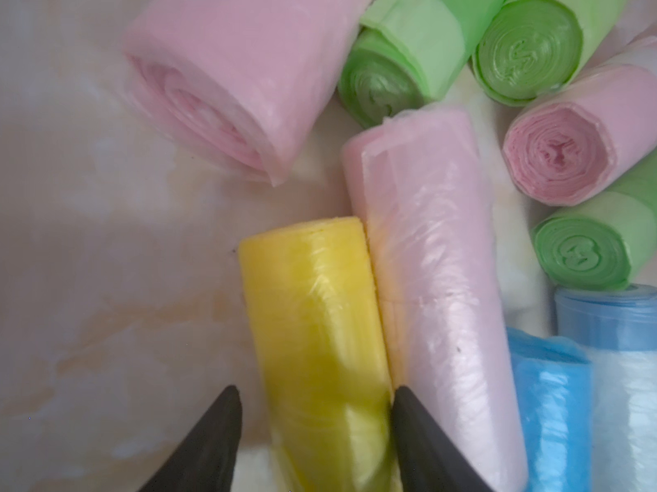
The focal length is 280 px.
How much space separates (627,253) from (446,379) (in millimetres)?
119

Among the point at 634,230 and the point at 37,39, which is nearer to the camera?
the point at 37,39

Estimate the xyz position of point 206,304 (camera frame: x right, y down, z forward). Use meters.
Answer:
(-0.047, 0.021, 0.104)

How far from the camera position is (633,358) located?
0.141 meters

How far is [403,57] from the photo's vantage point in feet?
0.311

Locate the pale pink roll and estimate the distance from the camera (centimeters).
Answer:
(434, 263), 8.9 centimeters

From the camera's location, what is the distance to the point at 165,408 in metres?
0.099

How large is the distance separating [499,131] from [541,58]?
3.7cm

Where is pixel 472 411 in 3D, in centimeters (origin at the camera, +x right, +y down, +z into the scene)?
(4.6, 5.0, 9.1)

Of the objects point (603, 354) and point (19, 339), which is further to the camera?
point (603, 354)

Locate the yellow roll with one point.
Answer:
(315,318)

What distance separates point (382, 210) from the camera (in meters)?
0.090

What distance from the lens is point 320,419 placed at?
0.073 m

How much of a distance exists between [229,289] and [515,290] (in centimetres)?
16.0

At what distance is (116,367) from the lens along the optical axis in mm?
93

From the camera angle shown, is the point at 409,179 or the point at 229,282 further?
the point at 229,282

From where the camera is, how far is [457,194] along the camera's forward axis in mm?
89

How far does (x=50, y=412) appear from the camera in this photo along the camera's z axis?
0.087m

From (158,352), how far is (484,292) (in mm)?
116
